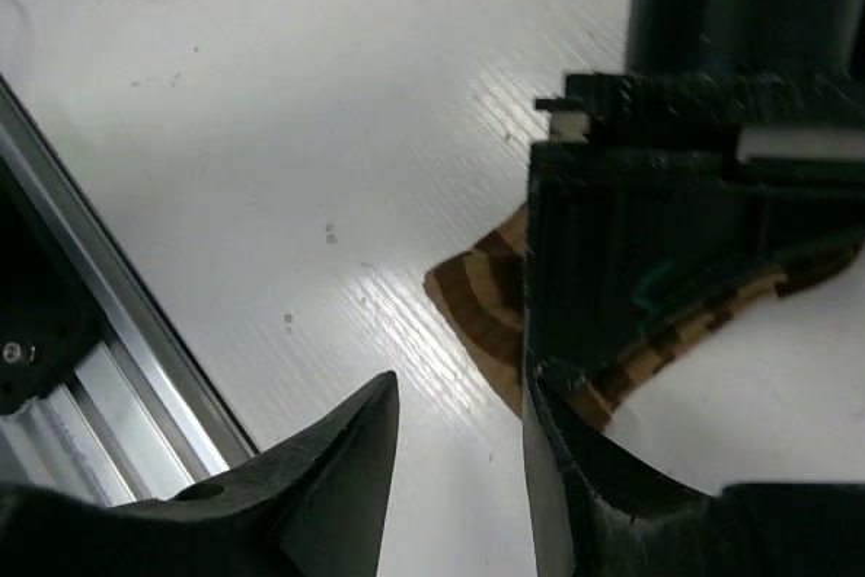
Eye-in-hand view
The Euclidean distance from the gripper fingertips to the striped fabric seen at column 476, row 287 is 7cm.
